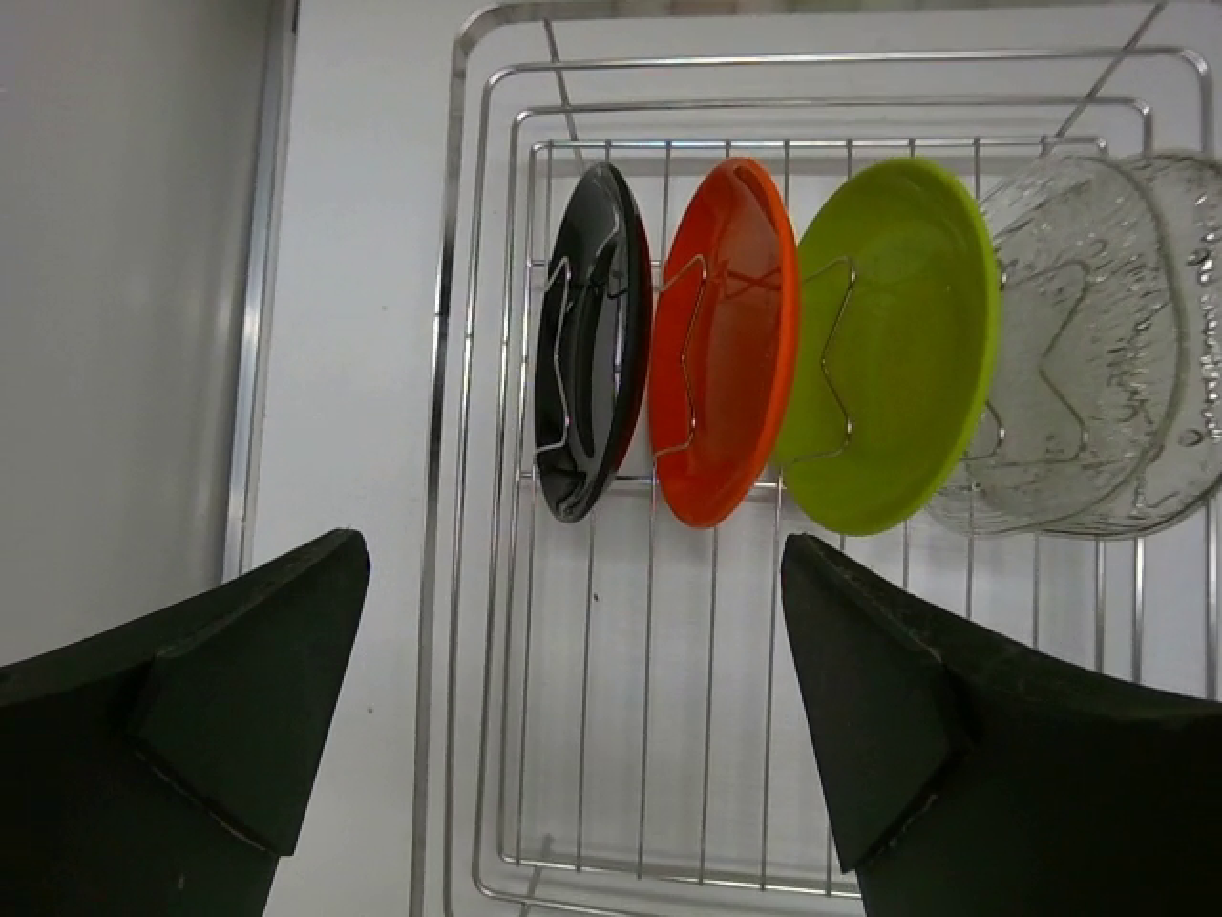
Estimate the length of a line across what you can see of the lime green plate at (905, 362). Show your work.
Real size: about 14.0 cm
Edges: (869, 533), (914, 159)
Size in the image = sqrt((914 - 869)^2 + (533 - 159)^2) = 377 px
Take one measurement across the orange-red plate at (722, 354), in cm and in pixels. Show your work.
Real size: about 14.0 cm
Edges: (703, 525), (746, 159)
Size in the image = sqrt((746 - 703)^2 + (525 - 159)^2) = 369 px
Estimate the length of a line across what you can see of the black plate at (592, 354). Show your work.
Real size: about 14.0 cm
Edges: (576, 519), (609, 164)
Size in the image = sqrt((609 - 576)^2 + (519 - 164)^2) = 357 px
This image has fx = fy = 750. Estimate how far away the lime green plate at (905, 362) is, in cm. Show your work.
Depth = focal length * real size / size in the image = 750 * 14.0 / 377 = 27.9 cm
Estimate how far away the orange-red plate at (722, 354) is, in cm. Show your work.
Depth = focal length * real size / size in the image = 750 * 14.0 / 369 = 28.5 cm
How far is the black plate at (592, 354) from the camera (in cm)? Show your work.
Depth = focal length * real size / size in the image = 750 * 14.0 / 357 = 29.4 cm
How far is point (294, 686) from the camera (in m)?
0.117
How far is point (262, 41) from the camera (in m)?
0.439
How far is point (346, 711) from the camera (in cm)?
40.5
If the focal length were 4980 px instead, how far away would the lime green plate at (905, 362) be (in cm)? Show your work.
Depth = focal length * real size / size in the image = 4980 * 14.0 / 377 = 184.9 cm
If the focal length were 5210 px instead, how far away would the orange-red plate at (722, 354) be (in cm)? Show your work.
Depth = focal length * real size / size in the image = 5210 * 14.0 / 369 = 197.7 cm
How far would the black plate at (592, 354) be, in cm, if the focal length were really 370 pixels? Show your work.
Depth = focal length * real size / size in the image = 370 * 14.0 / 357 = 14.5 cm
